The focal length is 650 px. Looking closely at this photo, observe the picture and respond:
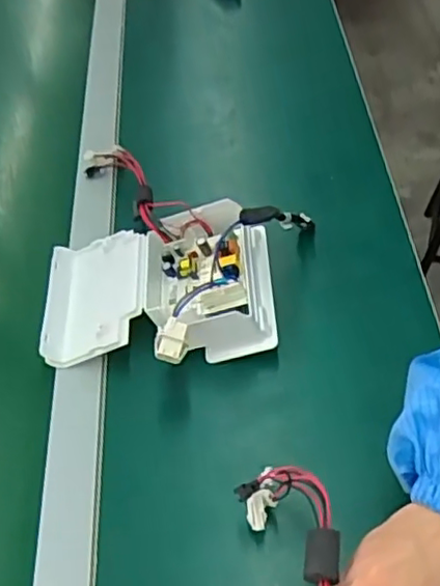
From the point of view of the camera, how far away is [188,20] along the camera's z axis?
3.083ft

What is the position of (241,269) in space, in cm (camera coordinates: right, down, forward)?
(1.9, -2.0, 56.8)

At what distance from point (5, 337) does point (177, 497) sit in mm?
1189

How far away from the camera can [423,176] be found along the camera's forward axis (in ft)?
5.925

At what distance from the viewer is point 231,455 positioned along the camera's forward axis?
519 millimetres

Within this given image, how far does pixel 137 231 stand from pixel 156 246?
29 mm

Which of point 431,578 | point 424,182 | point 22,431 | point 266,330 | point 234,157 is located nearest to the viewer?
point 431,578

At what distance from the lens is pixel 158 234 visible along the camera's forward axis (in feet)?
1.979

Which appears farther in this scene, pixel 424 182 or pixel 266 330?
pixel 424 182

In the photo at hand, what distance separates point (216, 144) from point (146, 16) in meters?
0.300

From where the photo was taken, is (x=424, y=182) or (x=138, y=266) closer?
(x=138, y=266)

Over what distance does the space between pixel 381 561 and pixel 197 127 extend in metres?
0.517

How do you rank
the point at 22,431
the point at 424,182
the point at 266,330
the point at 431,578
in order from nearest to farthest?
the point at 431,578 < the point at 266,330 < the point at 22,431 < the point at 424,182

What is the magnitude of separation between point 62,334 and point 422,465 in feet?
1.052

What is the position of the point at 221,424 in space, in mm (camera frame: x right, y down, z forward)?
(1, 108, 533)

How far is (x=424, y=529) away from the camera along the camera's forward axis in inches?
14.23

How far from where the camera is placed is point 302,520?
47.1cm

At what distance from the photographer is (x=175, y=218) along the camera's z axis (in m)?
0.606

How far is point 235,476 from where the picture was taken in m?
0.509

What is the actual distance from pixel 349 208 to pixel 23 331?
1.154 meters

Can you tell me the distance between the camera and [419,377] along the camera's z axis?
0.407m

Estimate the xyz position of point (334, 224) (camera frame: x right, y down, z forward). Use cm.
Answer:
(11.4, -6.8, 65.3)

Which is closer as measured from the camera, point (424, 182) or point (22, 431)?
point (22, 431)
